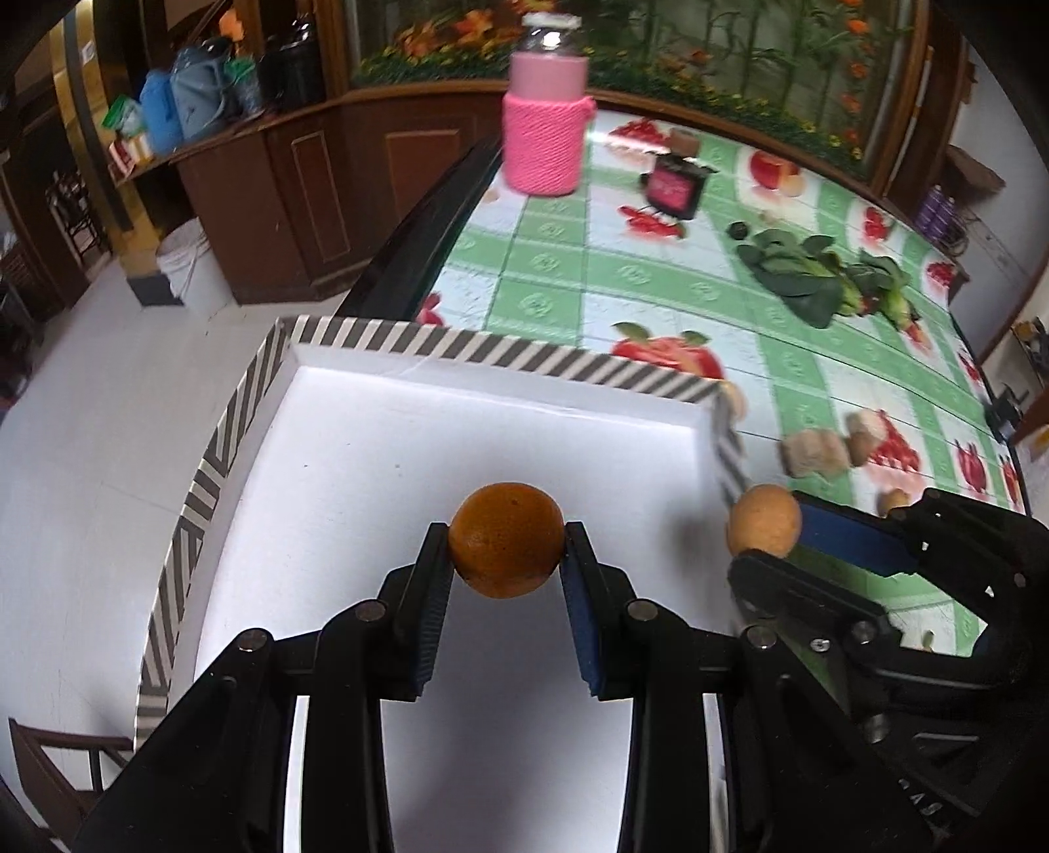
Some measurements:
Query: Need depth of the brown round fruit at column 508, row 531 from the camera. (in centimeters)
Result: 10.2 cm
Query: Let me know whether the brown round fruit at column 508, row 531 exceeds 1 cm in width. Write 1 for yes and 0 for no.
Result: 1
